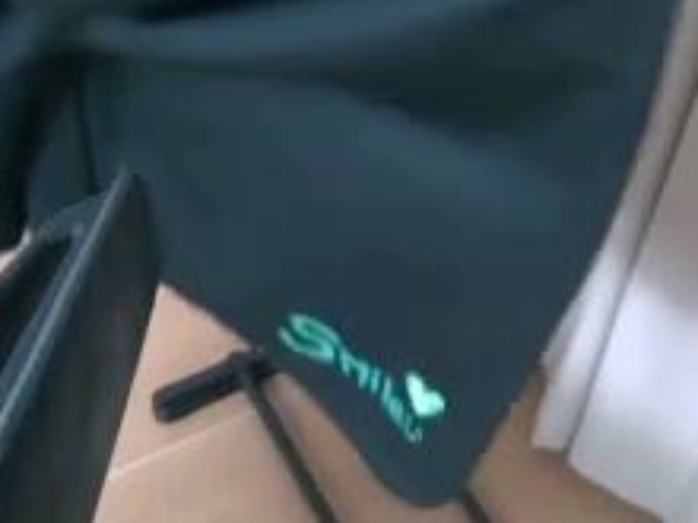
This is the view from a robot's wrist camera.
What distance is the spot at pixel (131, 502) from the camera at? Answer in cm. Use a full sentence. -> The distance between the lens and the spot at pixel (131, 502) is 132 cm.
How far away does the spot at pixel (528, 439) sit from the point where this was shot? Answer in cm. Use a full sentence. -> The distance between the lens and the spot at pixel (528, 439) is 137 cm.
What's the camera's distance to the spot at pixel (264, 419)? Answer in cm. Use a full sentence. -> From the viewpoint of this photo, the spot at pixel (264, 419) is 139 cm away.
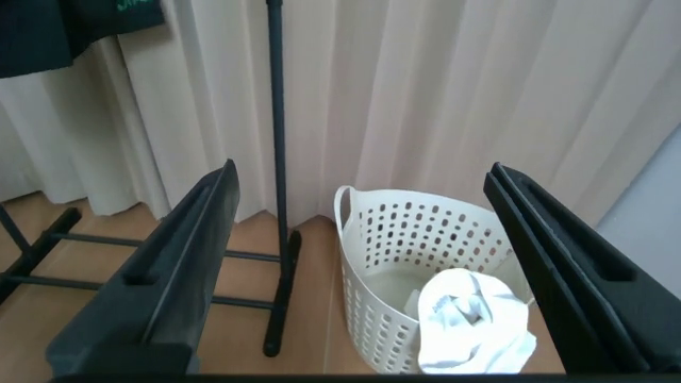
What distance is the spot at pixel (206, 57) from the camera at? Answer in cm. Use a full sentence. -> The distance between the lens and the spot at pixel (206, 57) is 85 cm.
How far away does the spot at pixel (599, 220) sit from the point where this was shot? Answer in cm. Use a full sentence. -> The distance between the lens and the spot at pixel (599, 220) is 114 cm.
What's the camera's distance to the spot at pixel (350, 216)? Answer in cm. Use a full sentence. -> From the viewpoint of this photo, the spot at pixel (350, 216) is 83 cm away.
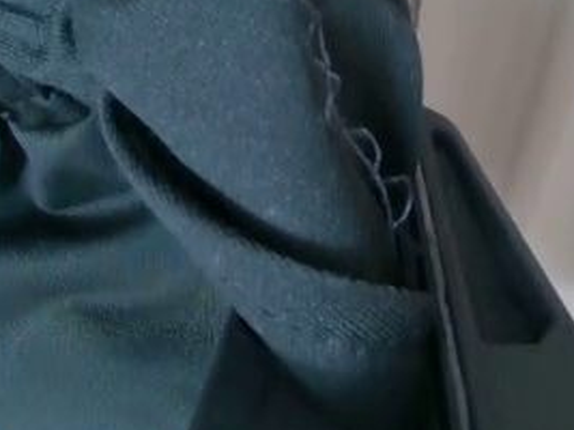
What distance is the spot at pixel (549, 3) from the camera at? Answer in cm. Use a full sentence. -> The distance between the lens and the spot at pixel (549, 3) is 70 cm.
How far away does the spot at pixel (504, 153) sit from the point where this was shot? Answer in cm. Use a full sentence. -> The distance between the lens and the spot at pixel (504, 153) is 91 cm.
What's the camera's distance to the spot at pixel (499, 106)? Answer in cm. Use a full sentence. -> From the viewpoint of this photo, the spot at pixel (499, 106) is 85 cm away.
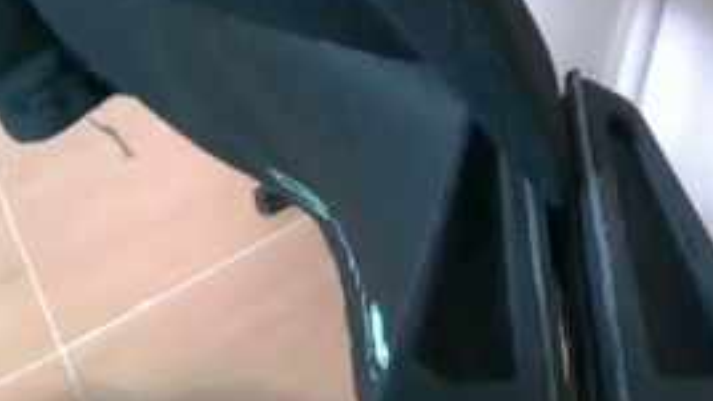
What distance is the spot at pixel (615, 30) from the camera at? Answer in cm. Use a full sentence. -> The distance between the lens and the spot at pixel (615, 30) is 100 cm.
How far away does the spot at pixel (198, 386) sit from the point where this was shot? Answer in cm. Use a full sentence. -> The distance between the lens and the spot at pixel (198, 386) is 125 cm.
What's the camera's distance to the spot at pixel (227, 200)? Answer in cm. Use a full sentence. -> From the viewpoint of this photo, the spot at pixel (227, 200) is 140 cm away.
